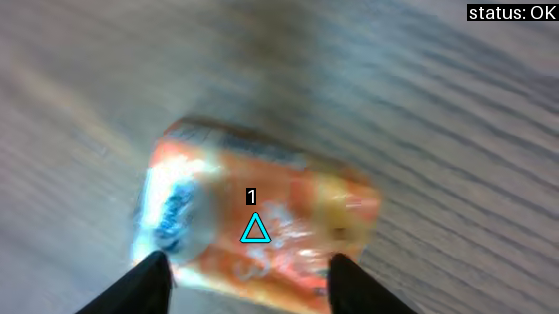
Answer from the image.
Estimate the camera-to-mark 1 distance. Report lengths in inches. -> 4.0
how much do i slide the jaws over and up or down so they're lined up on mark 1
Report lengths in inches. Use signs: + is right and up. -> +0.0, +0.3
